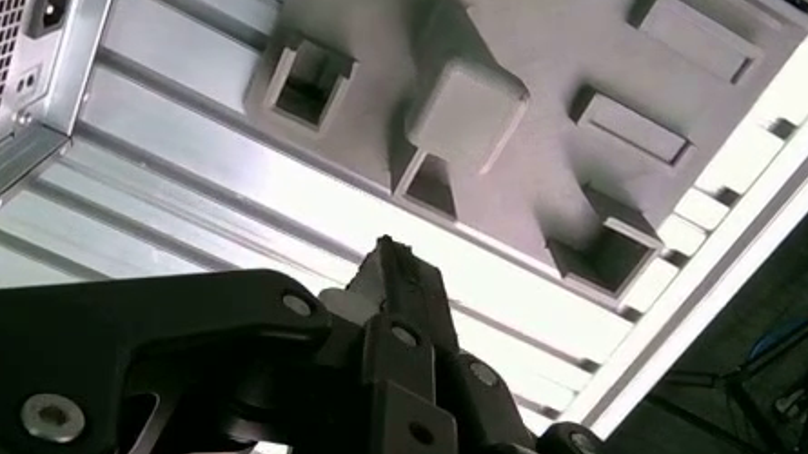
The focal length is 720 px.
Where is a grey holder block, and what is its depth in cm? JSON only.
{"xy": [721, 53], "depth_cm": 31.7}
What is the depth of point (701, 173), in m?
0.356
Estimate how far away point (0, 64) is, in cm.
27.5
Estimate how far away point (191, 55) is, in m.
0.343
